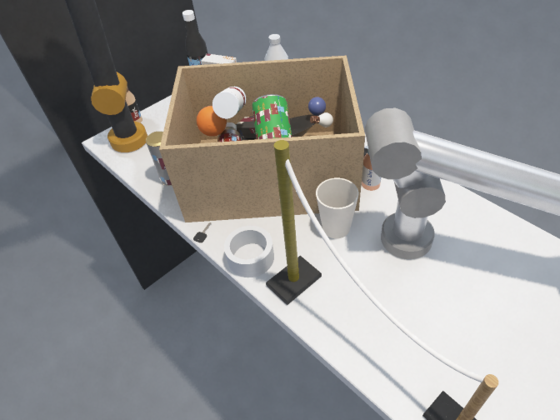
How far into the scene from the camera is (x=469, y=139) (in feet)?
8.50

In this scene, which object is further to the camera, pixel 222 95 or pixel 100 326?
pixel 100 326

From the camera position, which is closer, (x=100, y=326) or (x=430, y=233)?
(x=430, y=233)

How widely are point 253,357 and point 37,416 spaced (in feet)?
2.69

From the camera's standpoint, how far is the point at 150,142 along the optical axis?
104.6 cm

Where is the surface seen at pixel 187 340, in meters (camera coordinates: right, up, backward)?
(-0.378, -0.537, -1.897)

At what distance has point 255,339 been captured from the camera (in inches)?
73.79

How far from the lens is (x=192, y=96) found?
3.752 ft

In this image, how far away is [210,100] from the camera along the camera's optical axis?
1154 millimetres

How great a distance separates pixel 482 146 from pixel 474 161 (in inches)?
79.67

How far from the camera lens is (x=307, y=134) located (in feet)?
4.04

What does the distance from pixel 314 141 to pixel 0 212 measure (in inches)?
87.24

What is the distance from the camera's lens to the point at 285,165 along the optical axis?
0.68 m

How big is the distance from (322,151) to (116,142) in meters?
0.60

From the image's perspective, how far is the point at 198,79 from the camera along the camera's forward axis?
1.11 meters

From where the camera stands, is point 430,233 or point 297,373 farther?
point 297,373

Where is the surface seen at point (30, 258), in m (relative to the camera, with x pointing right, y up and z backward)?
(-1.195, -0.234, -2.249)
